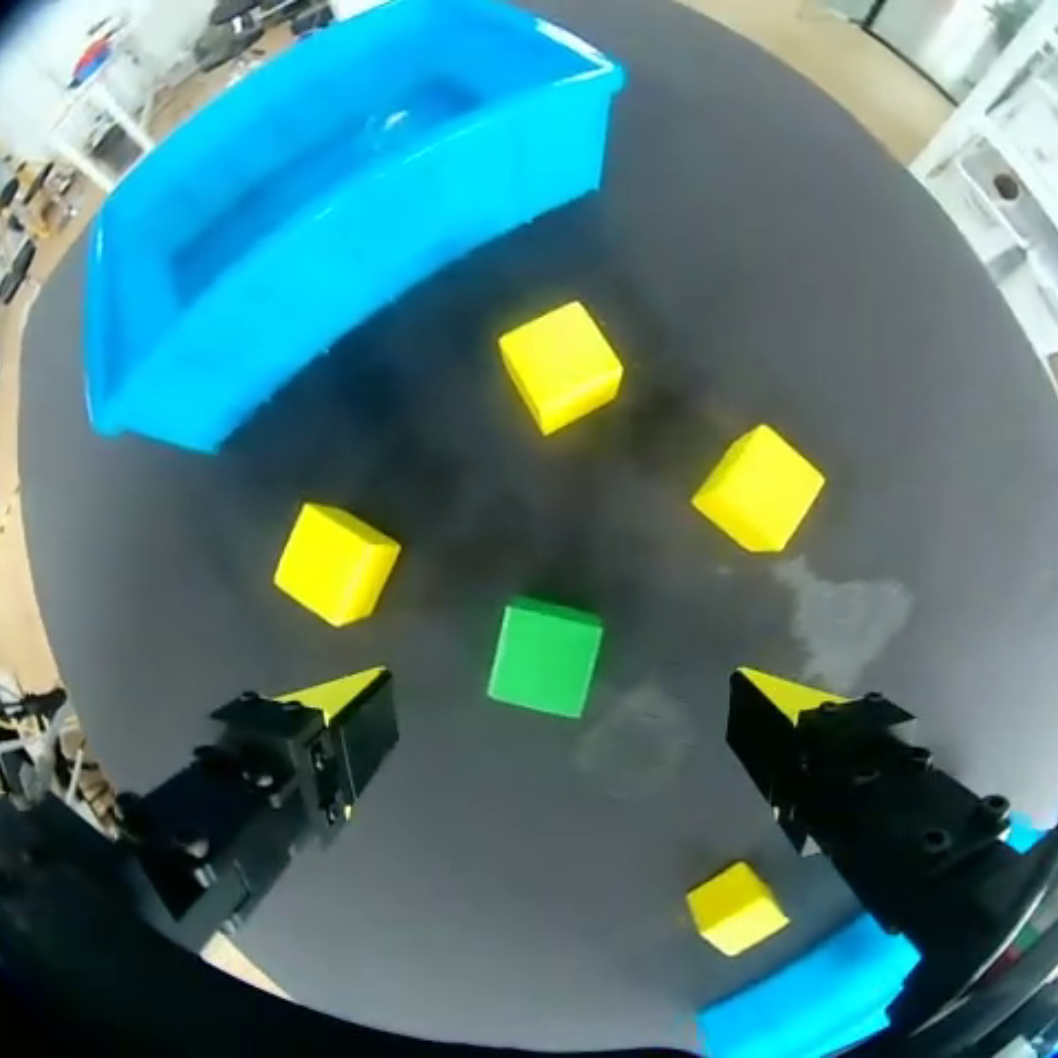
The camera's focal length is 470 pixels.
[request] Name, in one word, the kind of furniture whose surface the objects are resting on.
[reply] Table
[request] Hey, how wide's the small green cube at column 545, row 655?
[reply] 29 mm
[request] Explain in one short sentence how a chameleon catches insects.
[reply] A chameleon catches insects by shooting out its long, sticky tongue.
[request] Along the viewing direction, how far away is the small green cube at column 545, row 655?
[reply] 132 mm
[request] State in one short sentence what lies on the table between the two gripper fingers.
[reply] A green cube lies on the table between the two gripper fingers.
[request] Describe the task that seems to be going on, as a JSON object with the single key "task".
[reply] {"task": "picking up blocks and sorting them into bins"}
